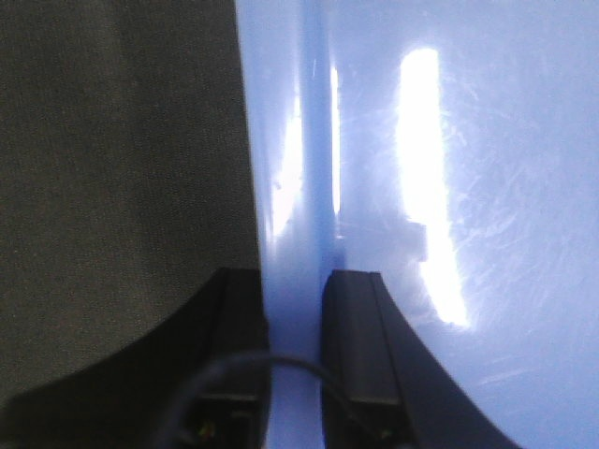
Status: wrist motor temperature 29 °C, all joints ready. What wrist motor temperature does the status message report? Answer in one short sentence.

The wrist motor temperature is 29 °C.

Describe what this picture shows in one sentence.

Black gripper fingers sit on either side of the edge of a shiny pale blue object, with a dark, cloth-like surface to the left.

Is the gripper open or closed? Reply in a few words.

Closed or nearly closed

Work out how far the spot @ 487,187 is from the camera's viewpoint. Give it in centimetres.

15.3 cm

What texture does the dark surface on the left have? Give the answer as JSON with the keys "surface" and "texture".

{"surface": "dark surface on the left", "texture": "fine, fabric-like weave"}

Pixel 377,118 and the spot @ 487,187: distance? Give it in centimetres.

4.3 cm

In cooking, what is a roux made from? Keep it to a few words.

Flour and fat

